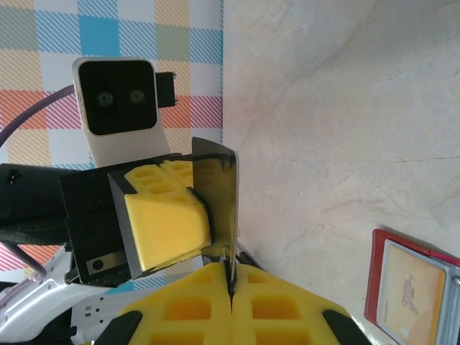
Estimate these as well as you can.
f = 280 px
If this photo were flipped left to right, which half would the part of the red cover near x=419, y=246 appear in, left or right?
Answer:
left
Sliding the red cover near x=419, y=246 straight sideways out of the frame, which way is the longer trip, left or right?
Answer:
left
